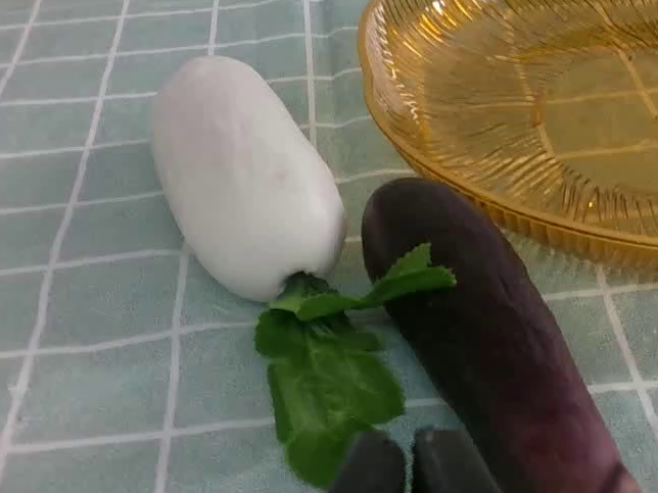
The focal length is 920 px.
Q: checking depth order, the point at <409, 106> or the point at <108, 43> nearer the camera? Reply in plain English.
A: Between the point at <108, 43> and the point at <409, 106>, the nearer to the camera turns out to be the point at <409, 106>.
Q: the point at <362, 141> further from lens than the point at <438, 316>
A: yes
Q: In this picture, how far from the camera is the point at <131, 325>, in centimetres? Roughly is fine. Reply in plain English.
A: The point at <131, 325> lies at roughly 31 cm from the camera.
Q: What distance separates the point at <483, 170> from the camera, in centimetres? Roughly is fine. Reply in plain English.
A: Relative to the camera, the point at <483, 170> sits at a depth of 35 cm.
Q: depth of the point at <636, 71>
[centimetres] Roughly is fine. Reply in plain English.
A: The distance between the lens and the point at <636, 71> is 40 cm.
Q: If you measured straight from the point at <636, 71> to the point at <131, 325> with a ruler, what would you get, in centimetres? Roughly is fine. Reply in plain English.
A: The vector from the point at <636, 71> to the point at <131, 325> has a length of 24 cm.
